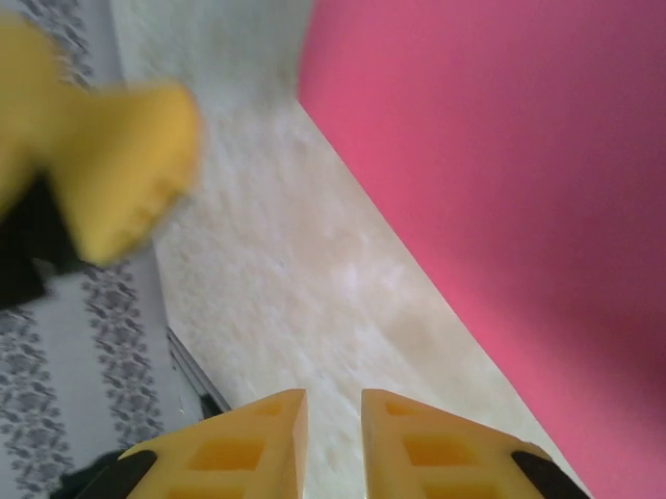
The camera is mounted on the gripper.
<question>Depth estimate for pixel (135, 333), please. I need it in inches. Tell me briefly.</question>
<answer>Somewhere near 24.7 inches.</answer>
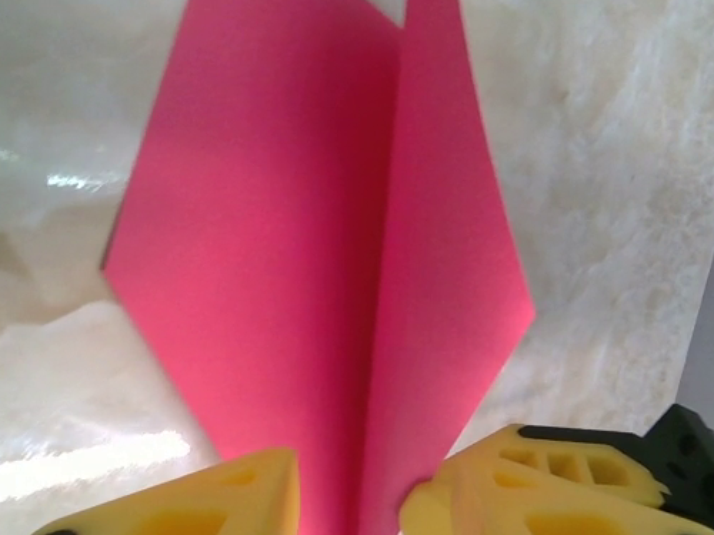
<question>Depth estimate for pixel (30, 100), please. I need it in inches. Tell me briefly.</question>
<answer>Somewhere near 4.4 inches.</answer>
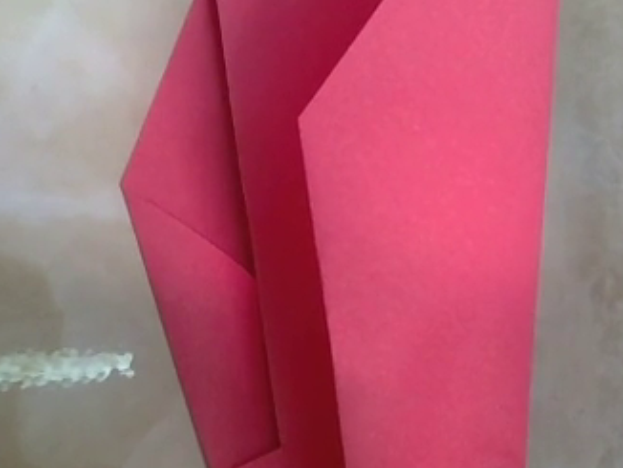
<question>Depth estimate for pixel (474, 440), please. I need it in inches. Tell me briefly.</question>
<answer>Somewhere near 4.0 inches.</answer>
